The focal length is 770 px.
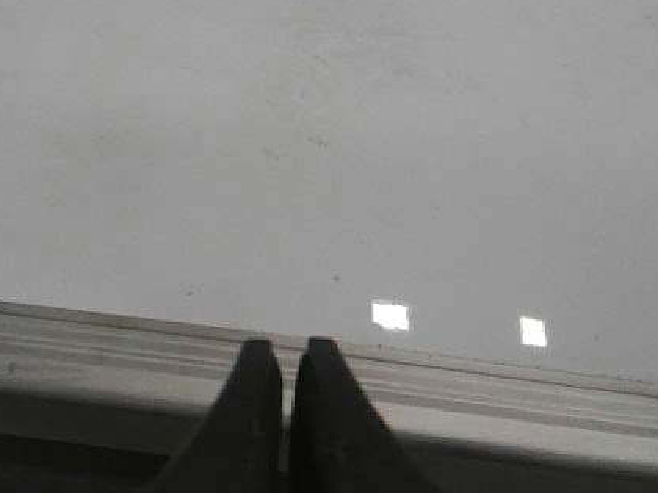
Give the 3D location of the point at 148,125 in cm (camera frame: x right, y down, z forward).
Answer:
(-4.4, -2.9, 18.5)

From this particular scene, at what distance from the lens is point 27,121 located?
18.5 centimetres

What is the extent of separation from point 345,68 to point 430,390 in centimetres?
7.9

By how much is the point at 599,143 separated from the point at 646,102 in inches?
0.57

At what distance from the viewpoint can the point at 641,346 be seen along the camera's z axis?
18.5 cm

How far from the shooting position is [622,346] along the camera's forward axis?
18.5cm

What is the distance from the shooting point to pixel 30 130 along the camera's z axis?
18.5 centimetres

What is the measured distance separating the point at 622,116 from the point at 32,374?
15.1 centimetres

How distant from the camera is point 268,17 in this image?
0.610 feet

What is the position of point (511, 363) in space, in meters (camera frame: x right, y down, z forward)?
(0.042, 0.027, 0.185)

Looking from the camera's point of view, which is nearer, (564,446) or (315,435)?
(315,435)

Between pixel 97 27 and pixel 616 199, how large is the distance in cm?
13.2

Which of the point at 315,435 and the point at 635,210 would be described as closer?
the point at 315,435

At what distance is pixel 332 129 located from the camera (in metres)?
0.18

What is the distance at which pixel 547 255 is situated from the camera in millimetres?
185

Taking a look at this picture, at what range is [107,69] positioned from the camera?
0.19 metres

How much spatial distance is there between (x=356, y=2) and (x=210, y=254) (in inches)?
2.80

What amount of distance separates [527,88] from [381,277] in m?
0.06

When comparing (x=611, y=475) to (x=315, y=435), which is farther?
(x=611, y=475)

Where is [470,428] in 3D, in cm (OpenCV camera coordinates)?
(3.2, 4.1, 18.2)

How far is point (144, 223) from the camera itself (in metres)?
0.18
